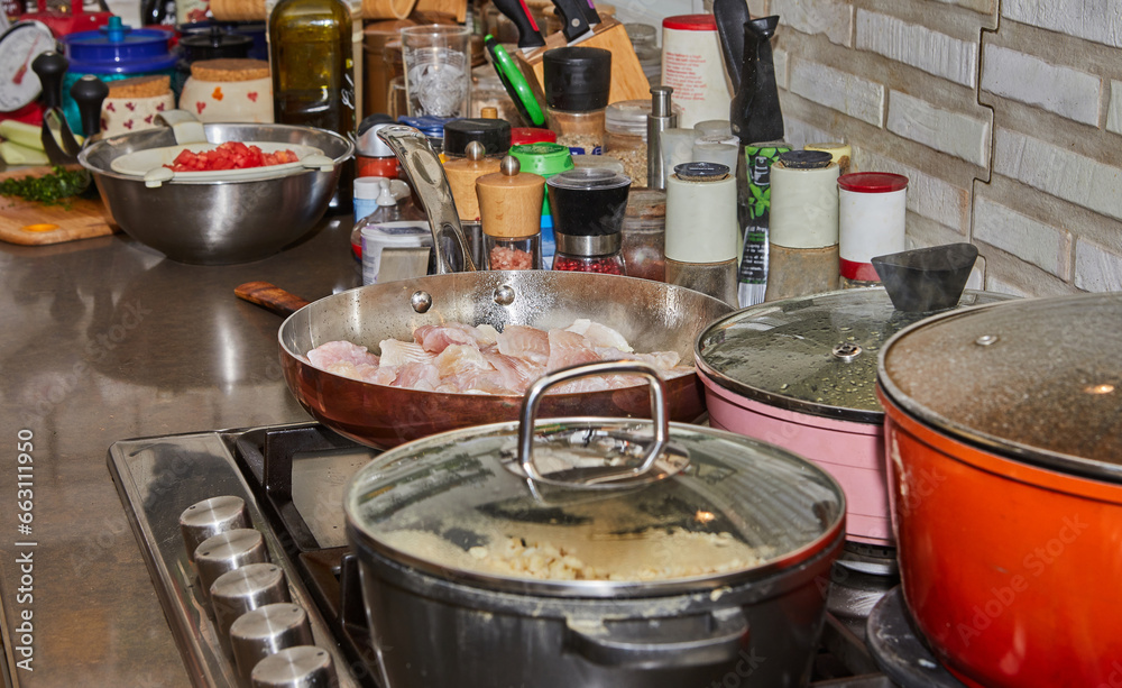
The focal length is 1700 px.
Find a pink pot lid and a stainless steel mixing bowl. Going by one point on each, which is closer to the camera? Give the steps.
Pink pot lid: pixel (811, 350), depth ≈ 101.6 cm
Stainless steel mixing bowl: pixel (218, 202), depth ≈ 166.7 cm
Compare the depths: 101.6 < 166.7
Closer: pink pot lid
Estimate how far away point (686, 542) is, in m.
0.85
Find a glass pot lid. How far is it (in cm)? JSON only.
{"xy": [590, 508], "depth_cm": 85.1}
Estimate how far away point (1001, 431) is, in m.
0.81
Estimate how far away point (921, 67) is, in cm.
133.1
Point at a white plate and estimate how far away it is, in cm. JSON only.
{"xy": [172, 153], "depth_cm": 180.9}
